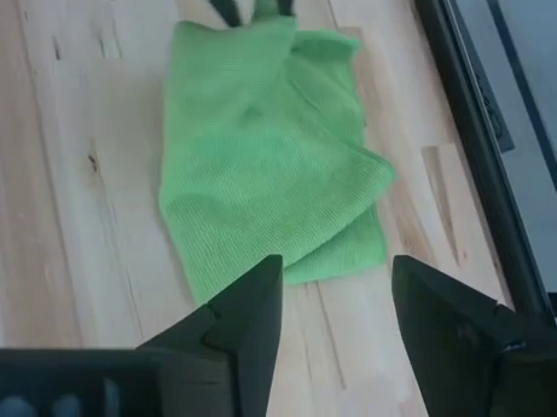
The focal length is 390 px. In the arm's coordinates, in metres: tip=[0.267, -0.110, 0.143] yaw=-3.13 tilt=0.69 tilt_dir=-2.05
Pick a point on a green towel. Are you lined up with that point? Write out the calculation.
Green towel: at (273, 185)
Spot straight below the gripper: (227, 284)
Error right in the picture ~ 0.025 m
Error up in the picture ~ 0.065 m
Picture right, in the arm's axes = (cos(yaw), sin(yaw)) = (cos(-3.13), sin(-3.13)) = (-1.000, -0.012)
Picture up, in the arm's axes = (-sin(yaw), cos(yaw)) = (0.012, -1.000)
Move = error right * picture right + error up * picture up = 0.025 * (-1.000, -0.012) + 0.065 * (0.012, -1.000) = (-0.024, -0.065) m
New position = tip + move = (0.267, -0.110) + (-0.024, -0.065) = (0.243, -0.175) m
Distance to move = sqrt((-0.024)**2 + (-0.065)**2) = 0.069 m
Lined up (within 0.02 m)? 0.069 >= 0.02, so no
